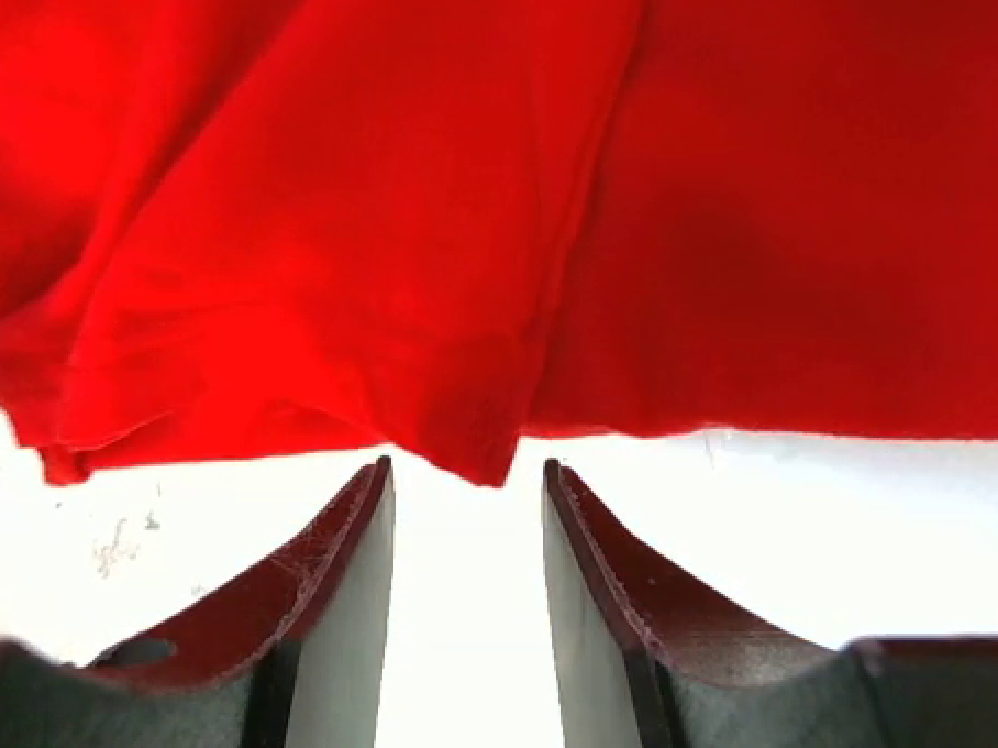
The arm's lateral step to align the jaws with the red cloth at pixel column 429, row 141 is 5 millimeters to the left.
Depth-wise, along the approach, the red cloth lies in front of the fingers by 35 millimeters.
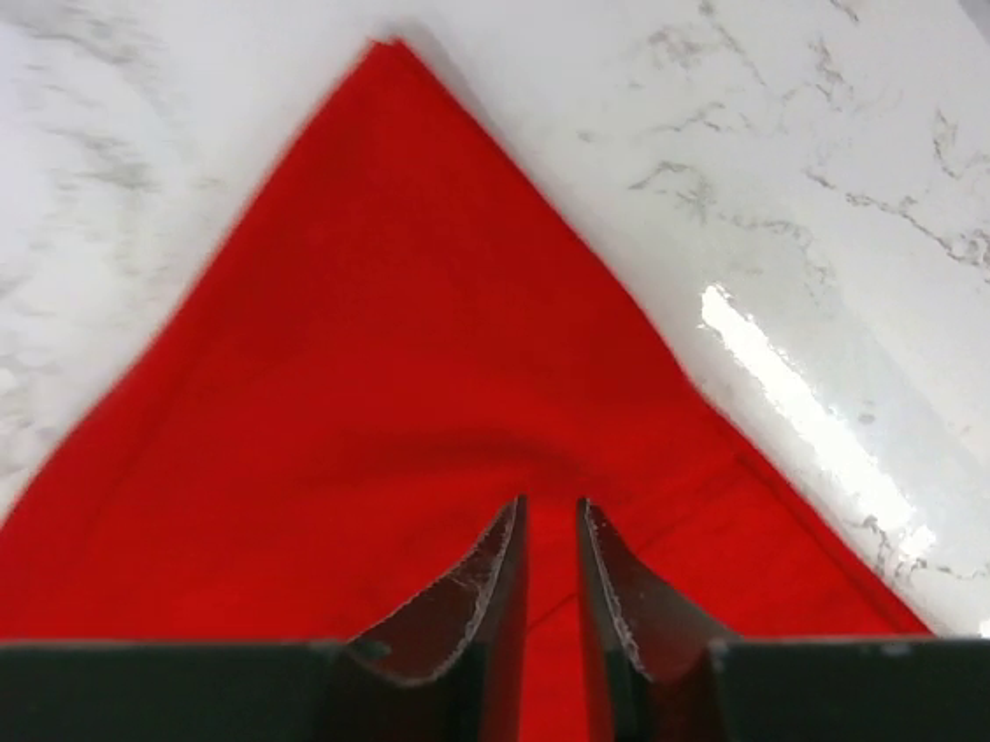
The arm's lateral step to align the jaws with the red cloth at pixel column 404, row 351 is 39 millimeters to the left.
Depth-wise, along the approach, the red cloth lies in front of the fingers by 53 millimeters.
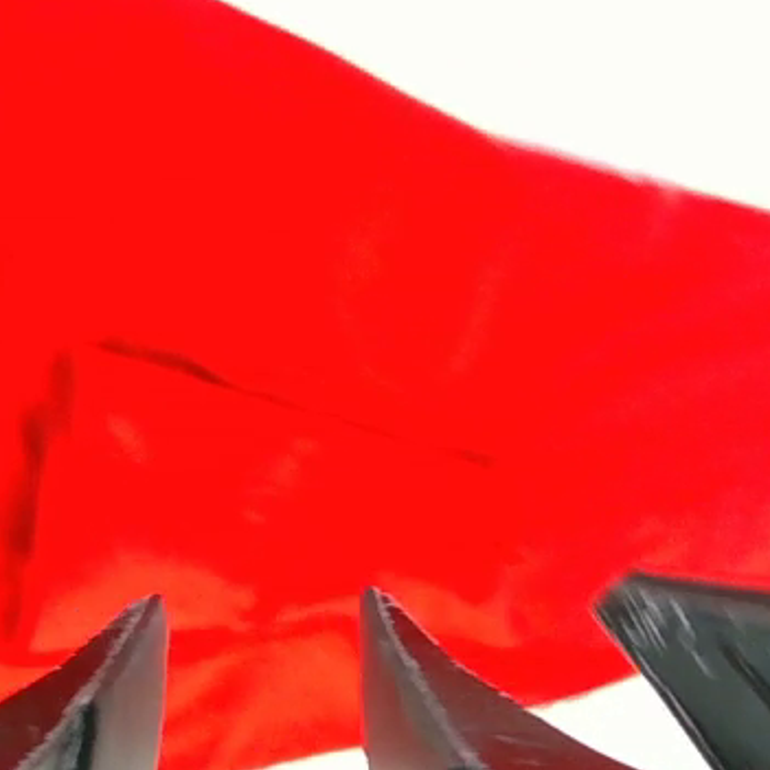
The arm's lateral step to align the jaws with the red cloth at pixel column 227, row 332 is 9 millimeters to the left.
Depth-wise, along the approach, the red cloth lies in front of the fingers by 99 millimeters.
